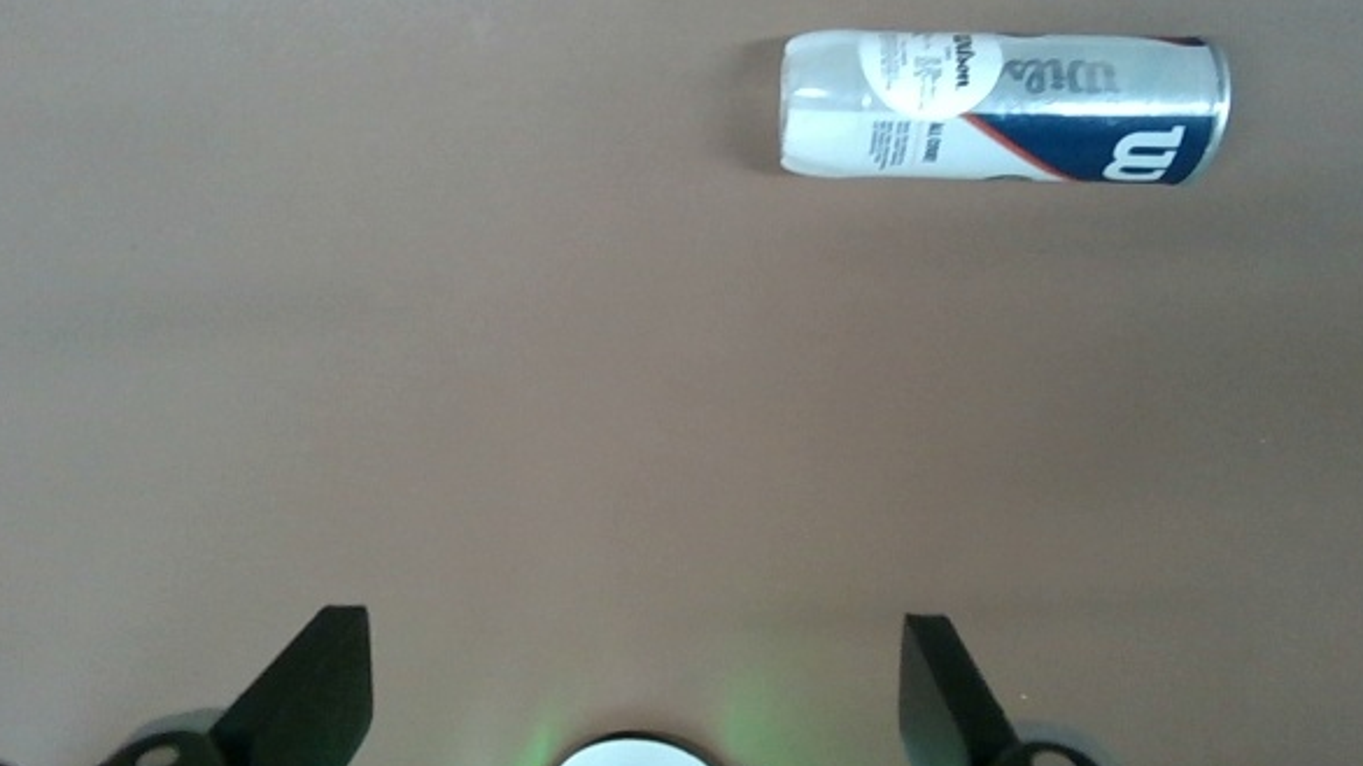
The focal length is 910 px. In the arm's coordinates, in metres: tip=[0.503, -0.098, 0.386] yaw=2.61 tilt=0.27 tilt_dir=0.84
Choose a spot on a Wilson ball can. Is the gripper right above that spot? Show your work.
Wilson ball can: at (1003, 112)
Going straight down, the gripper lands at: (711, 200)
Gap right in the image ~ 0.144 m
Gap up in the image ~ 0.058 m
Image right, in the arm's axes = (cos(yaw), sin(yaw)) = (cos(2.61), sin(2.61)) = (-0.862, 0.507)
Image up, in the arm's axes = (-sin(yaw), cos(yaw)) = (-0.507, -0.862)
Move = gap right * image right + gap up * image up = 0.144 * (-0.862, 0.507) + 0.058 * (-0.507, -0.862) = (-0.154, 0.023) m
Target = tip + move = (0.503, -0.098) + (-0.154, 0.023) = (0.349, -0.075) m
Distance to move = sqrt((-0.154)**2 + 0.023**2) = 0.156 m
Lined up (within 0.02 m)? 0.156 >= 0.02, so no
